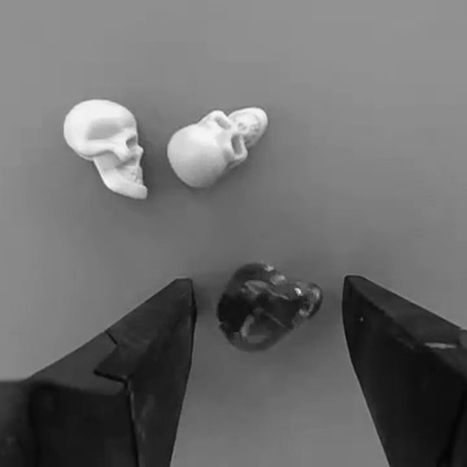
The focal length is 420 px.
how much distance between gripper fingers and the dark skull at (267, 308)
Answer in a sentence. Right now, the dark skull at (267, 308) is 1.0 centimeters from the gripper tips.
